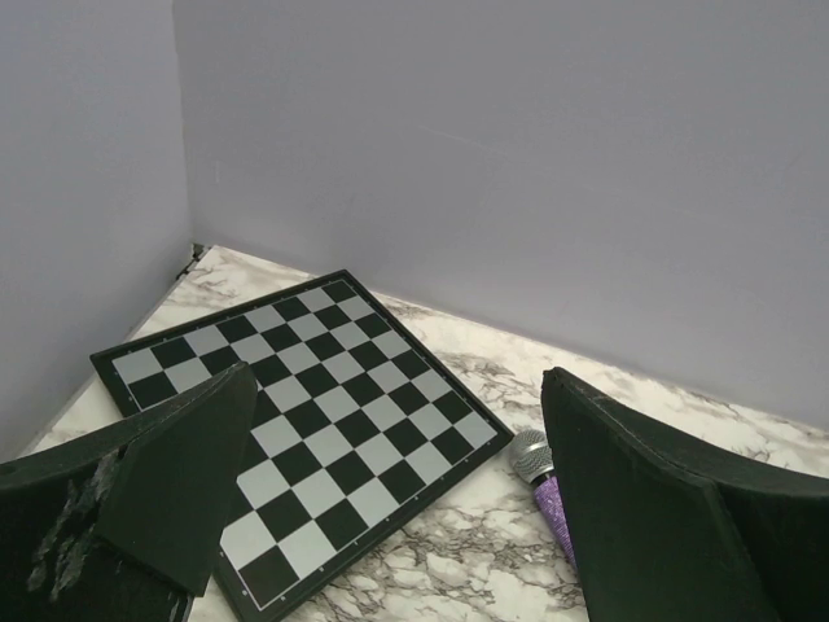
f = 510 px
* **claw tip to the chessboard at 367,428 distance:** 383 mm
